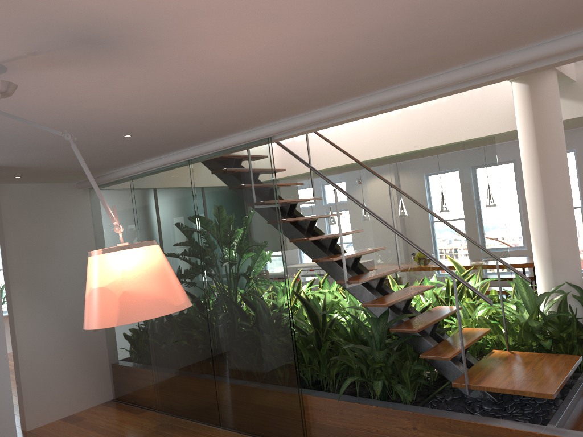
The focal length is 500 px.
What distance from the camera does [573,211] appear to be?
390 cm

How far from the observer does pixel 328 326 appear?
13.7 feet

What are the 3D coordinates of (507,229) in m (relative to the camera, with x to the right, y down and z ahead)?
(4.08, 0.21, 9.54)

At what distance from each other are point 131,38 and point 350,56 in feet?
3.14

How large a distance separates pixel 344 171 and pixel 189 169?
2.47 m

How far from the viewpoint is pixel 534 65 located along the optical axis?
255 centimetres

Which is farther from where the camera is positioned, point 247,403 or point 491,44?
point 247,403

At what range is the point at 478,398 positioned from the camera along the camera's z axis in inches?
130

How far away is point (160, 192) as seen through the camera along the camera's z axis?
4.56 m

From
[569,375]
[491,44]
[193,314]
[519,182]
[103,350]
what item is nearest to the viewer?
[491,44]

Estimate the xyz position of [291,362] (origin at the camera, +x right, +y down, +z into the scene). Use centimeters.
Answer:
(0, 105, 368)

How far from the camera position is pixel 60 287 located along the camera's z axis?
201 inches

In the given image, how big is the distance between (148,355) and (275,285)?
1938 mm

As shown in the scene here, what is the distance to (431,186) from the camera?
551 cm

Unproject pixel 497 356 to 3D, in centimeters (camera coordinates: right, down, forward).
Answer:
(146, 98, 357)

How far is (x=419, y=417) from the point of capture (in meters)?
3.12

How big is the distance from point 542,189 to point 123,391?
4426 millimetres

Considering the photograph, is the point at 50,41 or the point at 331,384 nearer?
the point at 50,41

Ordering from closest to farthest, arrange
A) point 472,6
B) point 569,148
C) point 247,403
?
1. point 472,6
2. point 247,403
3. point 569,148

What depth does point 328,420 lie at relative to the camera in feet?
11.8

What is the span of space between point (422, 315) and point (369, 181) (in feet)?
8.42

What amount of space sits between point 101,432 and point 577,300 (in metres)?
4.13

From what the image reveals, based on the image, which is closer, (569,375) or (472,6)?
(472,6)
